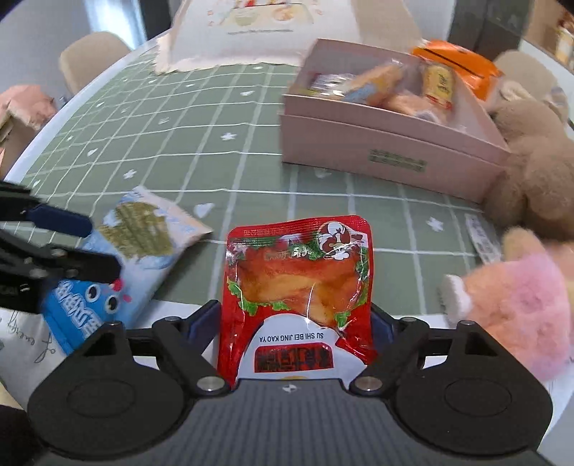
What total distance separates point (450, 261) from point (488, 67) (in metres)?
0.35

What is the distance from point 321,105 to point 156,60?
1.635 ft

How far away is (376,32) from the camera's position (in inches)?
16.48

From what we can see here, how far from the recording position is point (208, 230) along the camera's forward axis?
18.6 centimetres

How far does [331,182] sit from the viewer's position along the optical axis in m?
0.22

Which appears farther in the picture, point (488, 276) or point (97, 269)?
point (488, 276)

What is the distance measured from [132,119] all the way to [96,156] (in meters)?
0.08

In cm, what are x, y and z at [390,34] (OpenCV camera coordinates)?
(23.1, -47.7, 44.8)

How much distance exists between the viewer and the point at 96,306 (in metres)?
0.14

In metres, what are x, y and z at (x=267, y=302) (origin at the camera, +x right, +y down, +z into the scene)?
(-0.011, 0.030, 0.128)

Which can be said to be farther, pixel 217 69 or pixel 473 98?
pixel 217 69

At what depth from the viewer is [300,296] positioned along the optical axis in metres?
0.13

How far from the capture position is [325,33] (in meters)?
0.35

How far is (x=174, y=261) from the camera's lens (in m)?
0.17

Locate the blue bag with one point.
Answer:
(143,233)

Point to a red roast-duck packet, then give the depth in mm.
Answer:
[297,272], 134 mm

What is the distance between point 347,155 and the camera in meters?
0.21

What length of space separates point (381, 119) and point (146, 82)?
0.42m

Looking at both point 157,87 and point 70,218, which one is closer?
point 70,218
